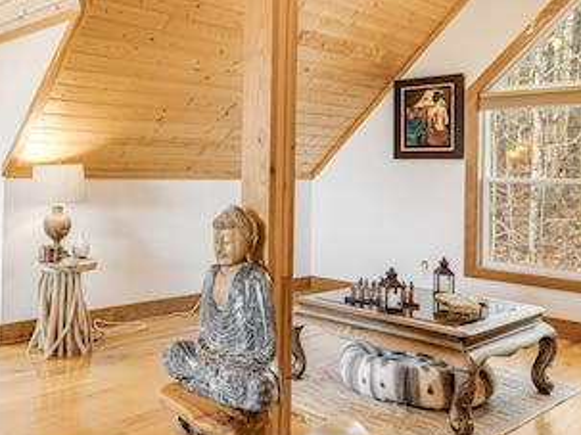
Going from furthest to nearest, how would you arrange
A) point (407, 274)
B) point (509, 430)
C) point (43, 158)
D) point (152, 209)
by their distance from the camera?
point (407, 274) → point (152, 209) → point (43, 158) → point (509, 430)

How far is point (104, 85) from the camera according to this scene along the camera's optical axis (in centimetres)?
379

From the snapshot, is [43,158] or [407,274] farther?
[407,274]

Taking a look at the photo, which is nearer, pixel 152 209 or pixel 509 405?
pixel 509 405

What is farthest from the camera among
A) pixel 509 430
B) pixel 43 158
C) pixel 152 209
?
pixel 152 209

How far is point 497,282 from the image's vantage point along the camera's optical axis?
17.8ft

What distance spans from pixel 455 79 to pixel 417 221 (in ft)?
4.18

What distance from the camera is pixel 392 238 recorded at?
595 cm

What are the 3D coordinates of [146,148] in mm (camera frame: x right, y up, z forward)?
(-1122, 537, 4629)

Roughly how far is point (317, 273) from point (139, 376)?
3113mm

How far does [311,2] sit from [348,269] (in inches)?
111

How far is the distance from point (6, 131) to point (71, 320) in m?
1.37

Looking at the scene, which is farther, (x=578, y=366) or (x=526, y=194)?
(x=526, y=194)

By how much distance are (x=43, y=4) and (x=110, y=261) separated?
2112mm

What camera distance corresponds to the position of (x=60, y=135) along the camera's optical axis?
400cm

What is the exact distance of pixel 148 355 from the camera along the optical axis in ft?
13.4

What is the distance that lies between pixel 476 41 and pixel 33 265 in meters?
3.97

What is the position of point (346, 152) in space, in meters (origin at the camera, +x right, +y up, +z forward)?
(0.51, 0.65, 6.20)

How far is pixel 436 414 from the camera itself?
343 centimetres

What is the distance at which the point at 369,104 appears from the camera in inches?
233

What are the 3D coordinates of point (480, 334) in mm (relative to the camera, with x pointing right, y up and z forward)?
(863, -539, 3203)

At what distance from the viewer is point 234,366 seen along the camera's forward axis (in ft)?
6.65

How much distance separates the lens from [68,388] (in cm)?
338
